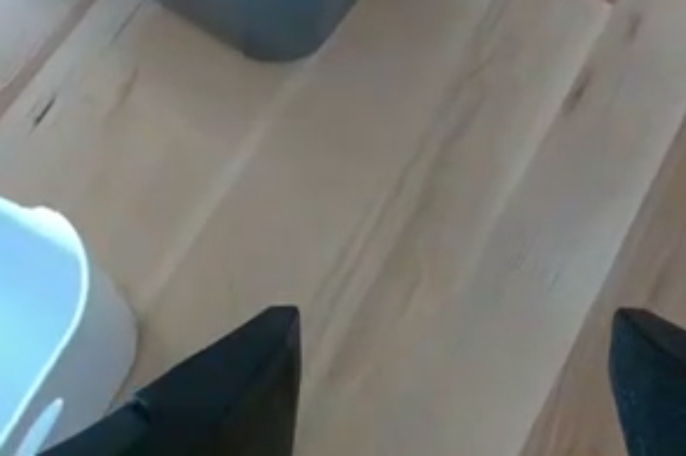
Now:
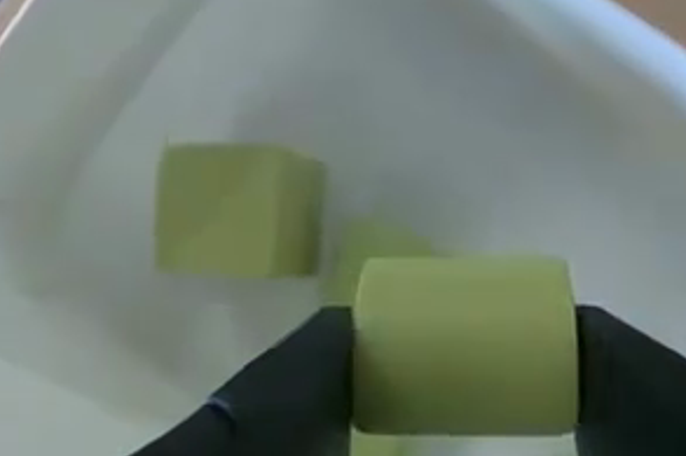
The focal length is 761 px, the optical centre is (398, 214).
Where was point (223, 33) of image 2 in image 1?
out of view
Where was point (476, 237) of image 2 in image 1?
out of view
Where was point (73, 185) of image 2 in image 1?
out of view
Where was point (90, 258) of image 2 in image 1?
out of view
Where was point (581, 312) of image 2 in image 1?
on the gripper
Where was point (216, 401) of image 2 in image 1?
on the gripper
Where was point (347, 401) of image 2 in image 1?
on the gripper
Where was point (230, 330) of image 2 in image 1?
out of view
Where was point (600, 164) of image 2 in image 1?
out of view
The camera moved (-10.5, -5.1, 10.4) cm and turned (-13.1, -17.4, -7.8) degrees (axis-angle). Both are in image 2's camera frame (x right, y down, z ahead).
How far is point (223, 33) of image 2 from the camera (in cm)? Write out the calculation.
Same point in image 1: out of view, so can't triangulate
Depth ~ 20.4 cm
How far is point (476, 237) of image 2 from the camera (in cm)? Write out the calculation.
Same point in image 1: out of view, so can't triangulate
Depth ~ 18.5 cm
